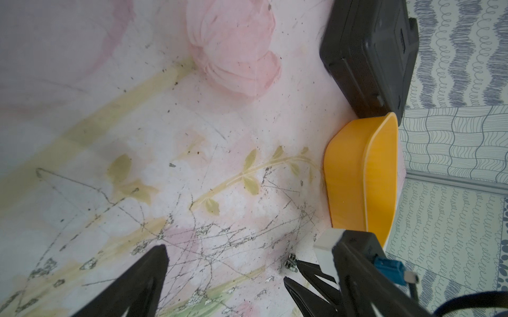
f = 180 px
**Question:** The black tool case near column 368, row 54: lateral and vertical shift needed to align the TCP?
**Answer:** 144 millimetres to the right; 92 millimetres up

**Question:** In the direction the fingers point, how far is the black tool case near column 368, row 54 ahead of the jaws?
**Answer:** 183 millimetres

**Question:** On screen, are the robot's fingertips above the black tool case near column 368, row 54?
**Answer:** no

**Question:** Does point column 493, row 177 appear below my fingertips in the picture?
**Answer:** no

